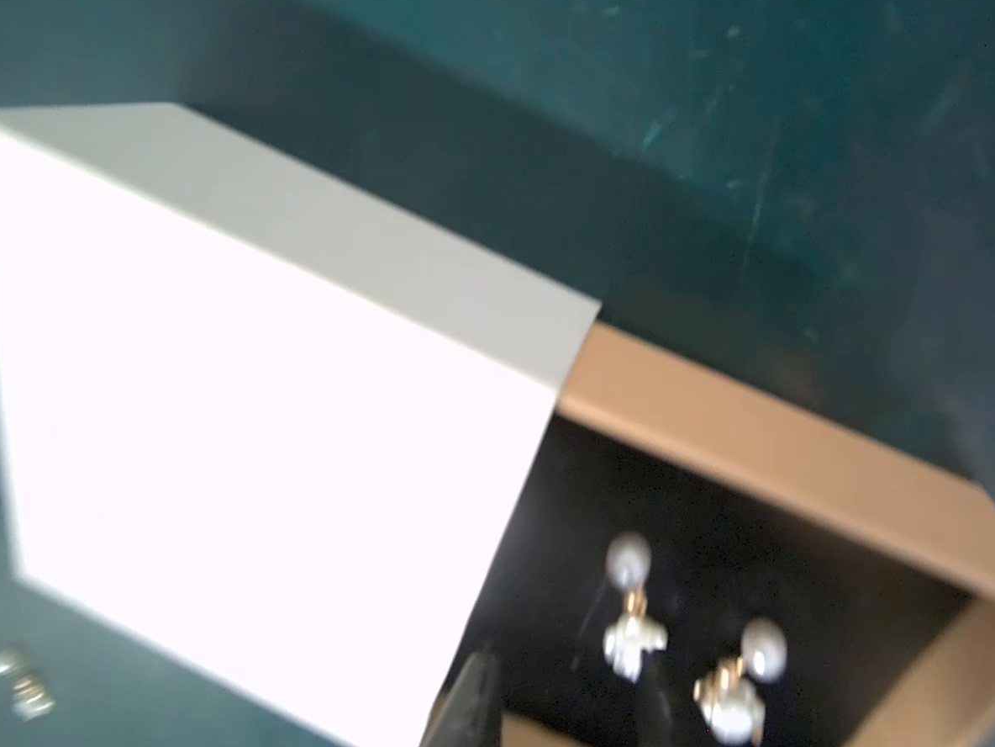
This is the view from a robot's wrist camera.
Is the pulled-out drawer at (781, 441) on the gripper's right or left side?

Right, no doubt.

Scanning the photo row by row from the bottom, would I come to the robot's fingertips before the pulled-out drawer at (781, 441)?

Yes.

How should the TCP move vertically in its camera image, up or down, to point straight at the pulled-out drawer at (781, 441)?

Looks like up.

